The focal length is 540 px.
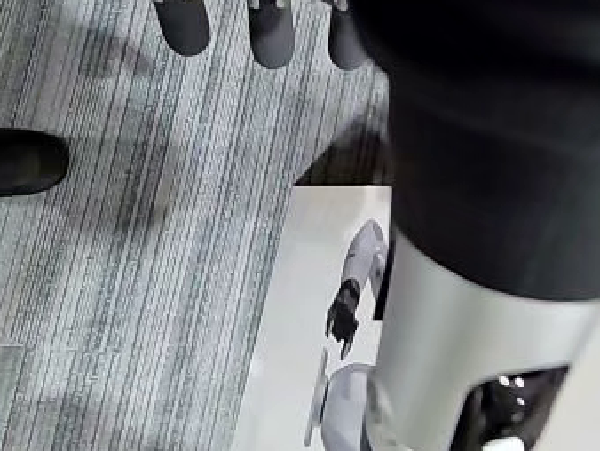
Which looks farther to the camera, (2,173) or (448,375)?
(2,173)

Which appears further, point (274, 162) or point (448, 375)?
point (274, 162)

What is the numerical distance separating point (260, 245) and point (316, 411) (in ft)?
0.75

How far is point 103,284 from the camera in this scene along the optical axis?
0.62m

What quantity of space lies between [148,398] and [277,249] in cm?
22.6

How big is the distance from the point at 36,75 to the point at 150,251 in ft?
0.72

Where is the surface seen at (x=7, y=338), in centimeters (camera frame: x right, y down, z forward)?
(-30.0, 11.5, 58.9)

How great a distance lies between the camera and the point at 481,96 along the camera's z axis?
2.34 inches

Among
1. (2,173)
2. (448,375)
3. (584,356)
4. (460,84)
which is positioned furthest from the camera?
(2,173)

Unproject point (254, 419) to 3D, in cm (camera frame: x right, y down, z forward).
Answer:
(-4.9, 22.0, 63.4)

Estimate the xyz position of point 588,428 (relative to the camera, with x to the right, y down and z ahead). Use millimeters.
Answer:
(154, 108, 280)

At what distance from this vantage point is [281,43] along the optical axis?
7.57 inches

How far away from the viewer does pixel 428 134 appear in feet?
0.22

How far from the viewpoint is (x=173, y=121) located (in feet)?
2.06

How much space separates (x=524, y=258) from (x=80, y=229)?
595mm

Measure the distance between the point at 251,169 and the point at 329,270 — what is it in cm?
18.0

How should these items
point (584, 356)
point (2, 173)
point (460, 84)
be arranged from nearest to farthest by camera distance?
point (460, 84)
point (584, 356)
point (2, 173)

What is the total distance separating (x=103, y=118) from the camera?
601 millimetres

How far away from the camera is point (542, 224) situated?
0.224 ft

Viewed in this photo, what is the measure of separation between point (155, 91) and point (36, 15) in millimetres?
137

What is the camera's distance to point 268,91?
2.204 feet

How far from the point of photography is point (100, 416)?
0.63m

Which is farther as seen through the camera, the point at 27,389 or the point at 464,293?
the point at 27,389
